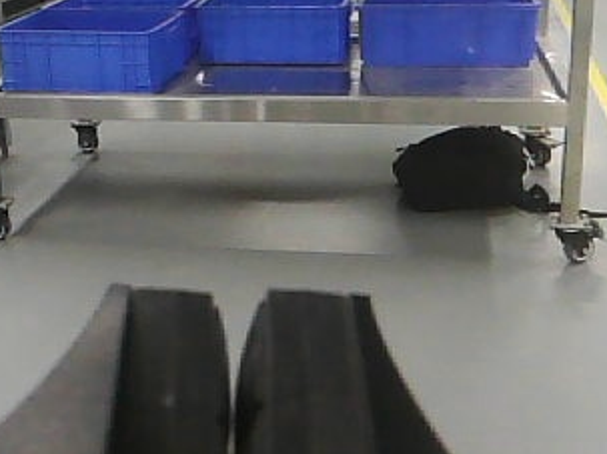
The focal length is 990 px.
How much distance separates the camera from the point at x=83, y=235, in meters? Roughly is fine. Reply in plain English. The point at x=83, y=235 has a depth from the camera of 2.4 m.
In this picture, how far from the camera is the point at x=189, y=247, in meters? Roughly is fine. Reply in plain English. The estimated depth of the point at x=189, y=247 from the camera is 2.3 m.
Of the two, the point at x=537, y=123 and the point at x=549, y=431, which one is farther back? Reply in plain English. Between the point at x=537, y=123 and the point at x=549, y=431, the one lying at greater depth is the point at x=537, y=123.
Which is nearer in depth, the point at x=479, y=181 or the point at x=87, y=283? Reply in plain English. From the camera's viewpoint, the closer of the point at x=479, y=181 and the point at x=87, y=283 is the point at x=87, y=283.
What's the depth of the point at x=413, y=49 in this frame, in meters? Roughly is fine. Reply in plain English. The point at x=413, y=49 appears at a camera distance of 2.5 m.
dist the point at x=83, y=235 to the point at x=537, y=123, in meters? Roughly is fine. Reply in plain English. Measured in 3D, the distance from the point at x=83, y=235 to the point at x=537, y=123 is 1.1 m.
